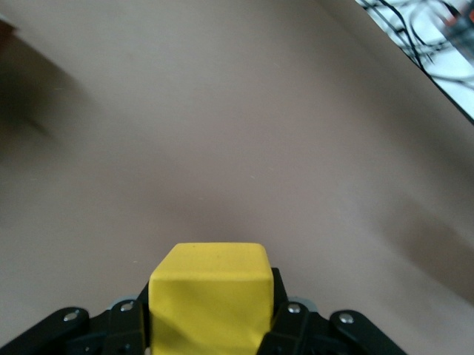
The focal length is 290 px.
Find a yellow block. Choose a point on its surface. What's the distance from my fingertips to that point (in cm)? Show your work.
Where the fingertips would meet: pixel (219, 282), depth: about 16.4 cm
Yellow block: pixel (211, 288), depth: about 11.2 cm
Forward = object depth - fingertip depth = 11.2 - 16.4 = -5.2 cm
Right of the fingertips: about 0.0 cm
Down from the fingertips: about -1.6 cm
Distance = sqrt(forward^2 + right^2 + down^2) = sqrt((-5.2)^2 + 0.0^2 + (-1.6)^2) = 5.4 cm
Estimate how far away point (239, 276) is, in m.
0.11
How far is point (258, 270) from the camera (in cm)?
11.6
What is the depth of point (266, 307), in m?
0.11
